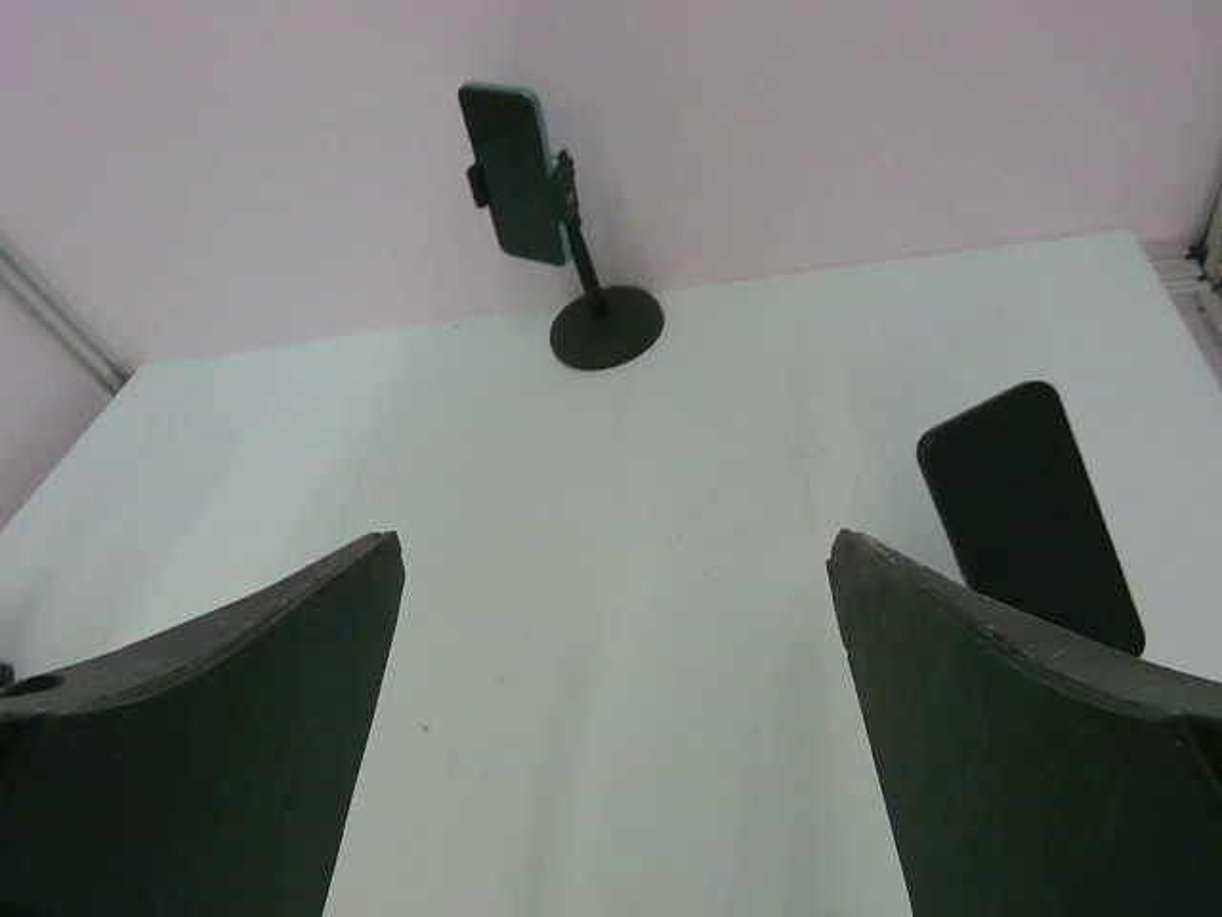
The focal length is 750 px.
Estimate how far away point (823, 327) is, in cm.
63.8
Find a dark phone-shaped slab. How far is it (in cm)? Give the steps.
Position in the image: (1028, 512)
Endpoints: (959, 563), (1100, 511)
Apparent size = √((1100 - 959)² + (563 - 511)²) = 150 px
True size ≈ 7.0 cm
Distance from the camera = focal length × true size / apparent size = 750 × 7.0 / 150 = 35.0 cm
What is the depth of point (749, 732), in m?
0.42
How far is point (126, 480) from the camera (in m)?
0.78
